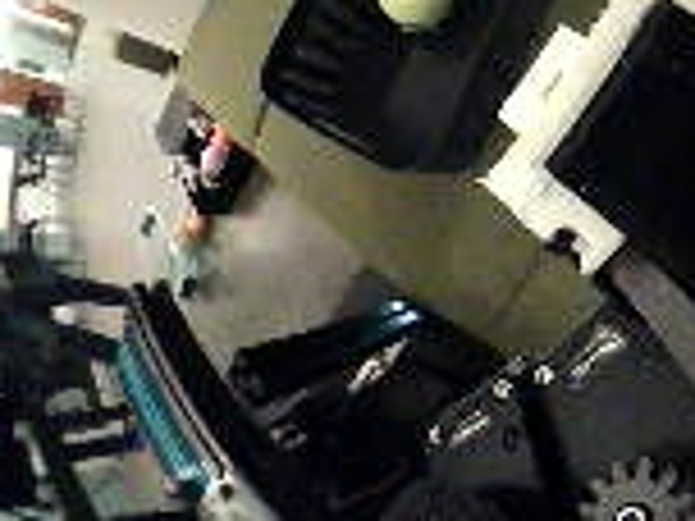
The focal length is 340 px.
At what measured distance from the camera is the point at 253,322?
152.6 cm

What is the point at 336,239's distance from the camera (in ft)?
3.959

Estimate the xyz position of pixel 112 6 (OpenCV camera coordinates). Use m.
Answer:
(-0.908, -0.809, 0.904)

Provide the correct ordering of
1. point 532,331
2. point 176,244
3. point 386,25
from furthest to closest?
1. point 176,244
2. point 386,25
3. point 532,331

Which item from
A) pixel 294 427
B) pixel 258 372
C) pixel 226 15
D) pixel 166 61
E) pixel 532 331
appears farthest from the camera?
pixel 166 61

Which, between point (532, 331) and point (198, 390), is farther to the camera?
point (532, 331)

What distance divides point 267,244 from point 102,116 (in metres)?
3.777

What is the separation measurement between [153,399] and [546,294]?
1.539 feet

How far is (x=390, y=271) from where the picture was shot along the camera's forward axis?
0.512 meters

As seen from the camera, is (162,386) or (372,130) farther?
(372,130)

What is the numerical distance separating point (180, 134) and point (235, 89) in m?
1.030

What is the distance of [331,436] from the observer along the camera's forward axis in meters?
0.673

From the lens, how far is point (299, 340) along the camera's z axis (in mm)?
401

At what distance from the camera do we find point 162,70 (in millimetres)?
2026

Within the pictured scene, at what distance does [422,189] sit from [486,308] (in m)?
0.179

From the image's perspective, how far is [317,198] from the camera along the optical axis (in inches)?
23.34

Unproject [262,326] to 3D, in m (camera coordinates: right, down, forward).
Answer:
(-0.353, 0.284, 1.491)

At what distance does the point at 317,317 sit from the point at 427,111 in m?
0.972

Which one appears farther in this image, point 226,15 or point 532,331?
point 226,15

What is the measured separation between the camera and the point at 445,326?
0.578 meters

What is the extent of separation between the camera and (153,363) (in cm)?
37.4

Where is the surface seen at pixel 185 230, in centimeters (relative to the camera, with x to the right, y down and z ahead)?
(-79.9, -11.0, 167.2)

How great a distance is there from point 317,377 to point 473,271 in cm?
22.4
